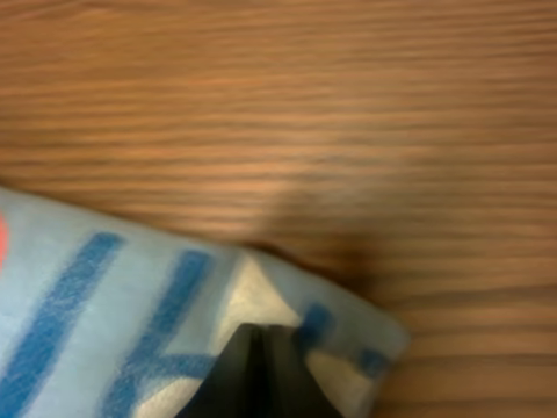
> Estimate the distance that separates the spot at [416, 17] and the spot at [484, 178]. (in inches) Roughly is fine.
2 inches
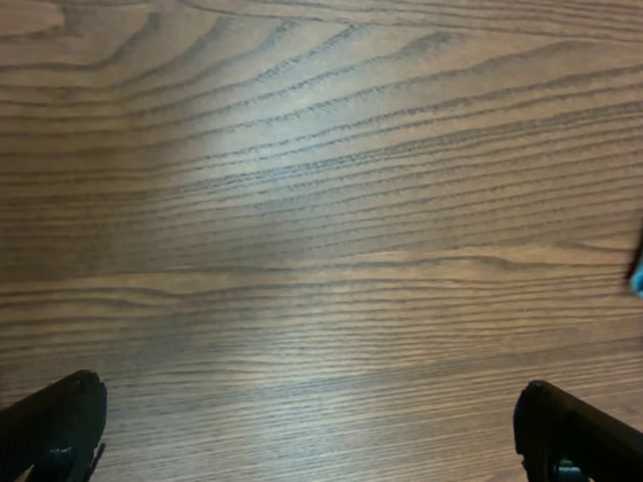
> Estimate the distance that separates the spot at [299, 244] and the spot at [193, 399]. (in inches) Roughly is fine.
4 inches
